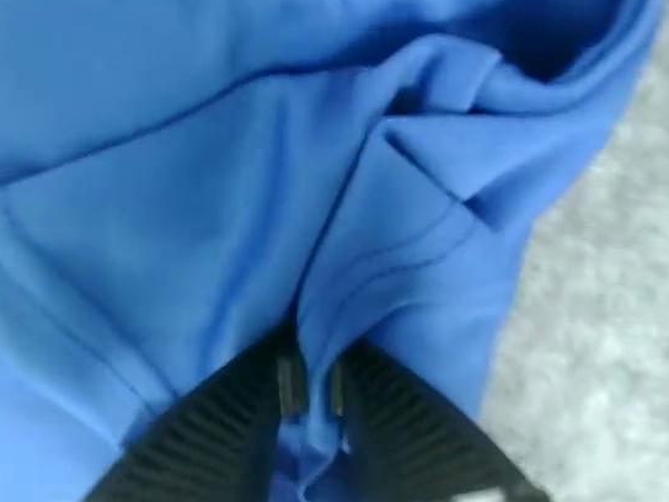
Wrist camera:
distance camera the spot at pixel column 198, row 6
Use inches. A rough figure will do.
4 in
Does the spot at pixel column 362, row 234 lie beyond 9 in of the camera? Return a boolean.
false
Between the spot at pixel column 615, row 273 and the spot at pixel column 143, row 220, how far is it in inches? A rough figure will do.
4 in
If I'm looking through this camera, how far away is the spot at pixel column 231, row 320 in inches? A rough figure will do.
5 in
